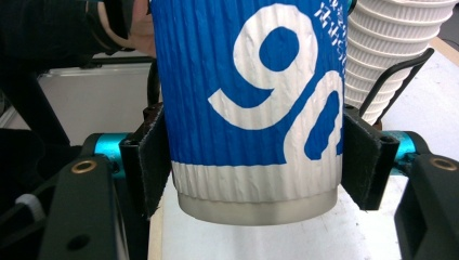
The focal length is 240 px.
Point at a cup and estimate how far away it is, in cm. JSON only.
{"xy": [254, 102], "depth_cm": 7.0}
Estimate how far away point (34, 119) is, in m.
0.43
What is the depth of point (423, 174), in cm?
6.4
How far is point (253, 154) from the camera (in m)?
0.07
